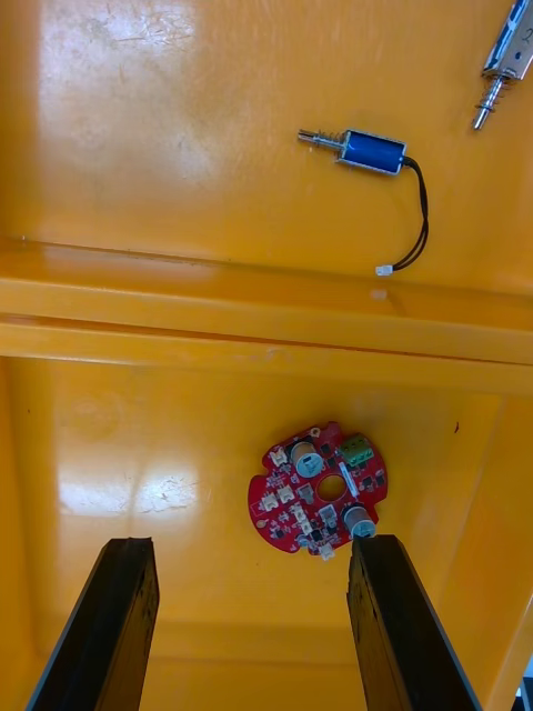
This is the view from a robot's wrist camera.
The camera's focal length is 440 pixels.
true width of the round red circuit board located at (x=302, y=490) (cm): 9.0
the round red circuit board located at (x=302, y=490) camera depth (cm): 27.1
